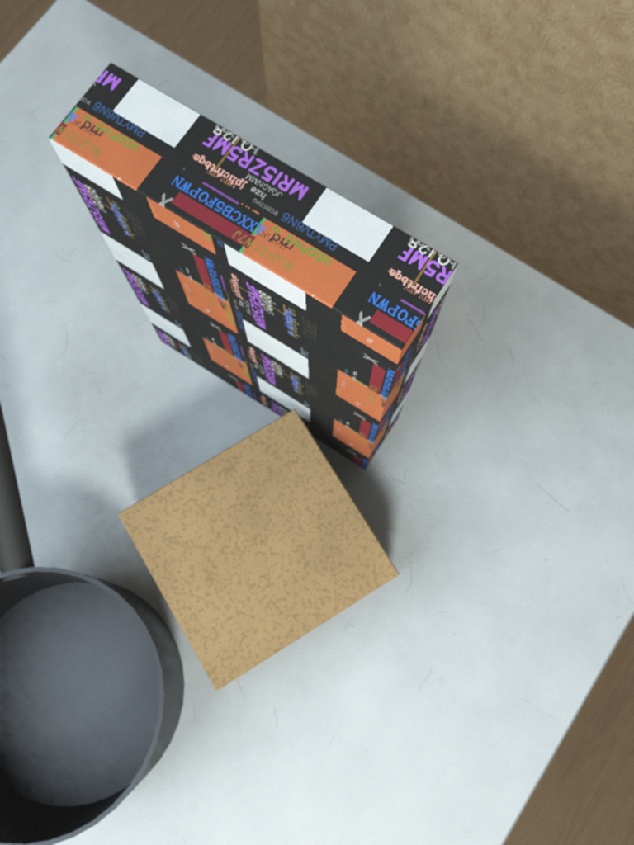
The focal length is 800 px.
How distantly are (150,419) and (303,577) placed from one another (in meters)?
0.20

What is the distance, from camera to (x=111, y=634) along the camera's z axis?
0.60 m

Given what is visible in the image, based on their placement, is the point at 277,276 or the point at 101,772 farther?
the point at 101,772

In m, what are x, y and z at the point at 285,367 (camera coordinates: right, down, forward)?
(-0.020, -0.035, 0.504)

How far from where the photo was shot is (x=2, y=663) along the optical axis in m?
0.60

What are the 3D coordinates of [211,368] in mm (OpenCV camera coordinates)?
(-85, -44, 640)

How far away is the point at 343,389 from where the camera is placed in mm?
471

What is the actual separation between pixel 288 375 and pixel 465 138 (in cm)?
69.8

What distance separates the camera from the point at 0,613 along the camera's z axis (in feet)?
1.97

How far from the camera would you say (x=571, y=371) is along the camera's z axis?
65.8 cm

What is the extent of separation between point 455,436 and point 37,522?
0.34m

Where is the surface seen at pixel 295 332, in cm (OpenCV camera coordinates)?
(-1.2, -4.8, 42.9)

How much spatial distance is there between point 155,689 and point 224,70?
1.39 meters

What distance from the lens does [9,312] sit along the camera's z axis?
0.67m

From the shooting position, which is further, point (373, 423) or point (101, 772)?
point (101, 772)

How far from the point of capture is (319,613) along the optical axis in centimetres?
53.0

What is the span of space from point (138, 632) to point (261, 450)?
17.6 cm

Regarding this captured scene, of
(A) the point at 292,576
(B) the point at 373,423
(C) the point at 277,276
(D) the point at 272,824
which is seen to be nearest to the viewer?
(C) the point at 277,276

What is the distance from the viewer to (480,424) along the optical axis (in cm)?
64.7

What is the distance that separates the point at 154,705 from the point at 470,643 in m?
0.24

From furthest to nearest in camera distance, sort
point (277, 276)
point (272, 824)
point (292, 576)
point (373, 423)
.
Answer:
point (272, 824) > point (292, 576) > point (373, 423) > point (277, 276)

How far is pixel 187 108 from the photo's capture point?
38.9 cm

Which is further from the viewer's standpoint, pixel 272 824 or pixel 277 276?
pixel 272 824
